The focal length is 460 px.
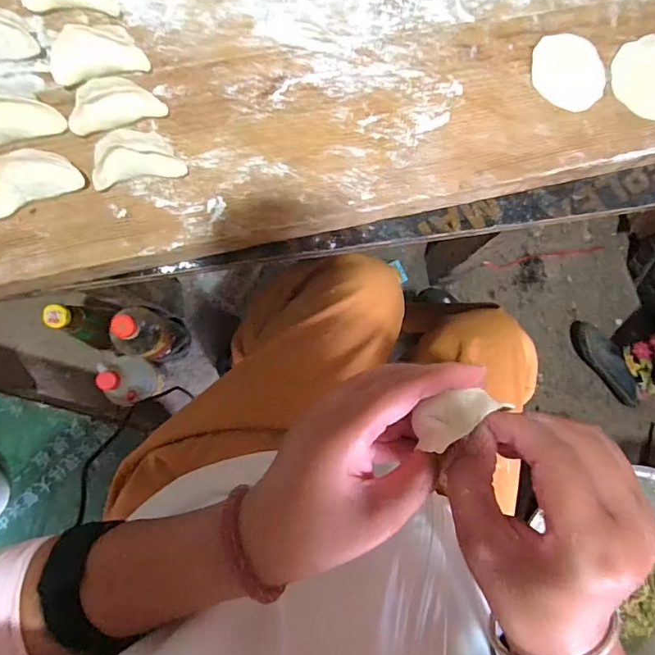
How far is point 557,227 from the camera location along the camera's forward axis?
1018 mm

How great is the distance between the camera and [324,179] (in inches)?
15.23

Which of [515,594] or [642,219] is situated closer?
[515,594]

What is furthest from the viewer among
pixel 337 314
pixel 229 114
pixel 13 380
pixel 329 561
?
pixel 13 380

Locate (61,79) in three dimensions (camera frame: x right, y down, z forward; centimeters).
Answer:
(-19.6, -18.3, 36.5)

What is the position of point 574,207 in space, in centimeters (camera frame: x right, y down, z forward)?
(23.8, -11.5, 43.7)

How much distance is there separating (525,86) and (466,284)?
619 millimetres

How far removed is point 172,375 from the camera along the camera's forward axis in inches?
36.65

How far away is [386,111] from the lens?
0.397m

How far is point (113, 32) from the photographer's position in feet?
1.194

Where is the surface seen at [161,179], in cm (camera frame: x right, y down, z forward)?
(-13.0, -11.6, 38.1)

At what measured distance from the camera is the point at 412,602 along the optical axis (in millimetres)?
275

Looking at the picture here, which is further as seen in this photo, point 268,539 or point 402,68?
point 402,68

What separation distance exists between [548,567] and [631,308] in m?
1.071

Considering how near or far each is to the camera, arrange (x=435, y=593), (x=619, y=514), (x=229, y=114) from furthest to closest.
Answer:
(x=229, y=114) > (x=435, y=593) > (x=619, y=514)

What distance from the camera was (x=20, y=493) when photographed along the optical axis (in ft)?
2.003

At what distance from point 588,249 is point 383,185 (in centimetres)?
87.7

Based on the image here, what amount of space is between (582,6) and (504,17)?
0.077 metres

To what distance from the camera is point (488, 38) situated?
16.32 inches

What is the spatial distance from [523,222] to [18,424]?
0.648m

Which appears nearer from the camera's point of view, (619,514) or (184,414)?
(619,514)

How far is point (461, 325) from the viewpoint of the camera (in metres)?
0.497

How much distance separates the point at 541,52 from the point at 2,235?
1.544 ft
